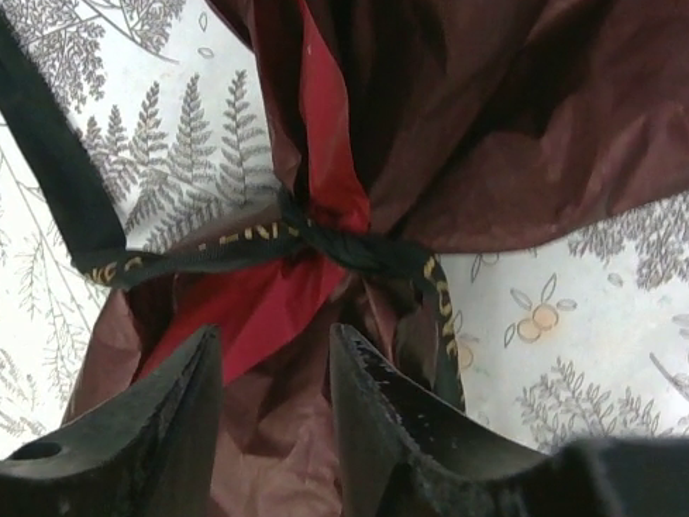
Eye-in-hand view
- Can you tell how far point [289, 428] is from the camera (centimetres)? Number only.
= 20.6
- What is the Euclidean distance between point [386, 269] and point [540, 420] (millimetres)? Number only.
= 115
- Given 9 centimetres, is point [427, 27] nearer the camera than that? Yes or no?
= No
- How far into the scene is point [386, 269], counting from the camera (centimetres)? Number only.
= 17.9
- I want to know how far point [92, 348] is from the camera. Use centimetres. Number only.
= 22.4
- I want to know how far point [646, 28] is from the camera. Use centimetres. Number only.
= 16.4
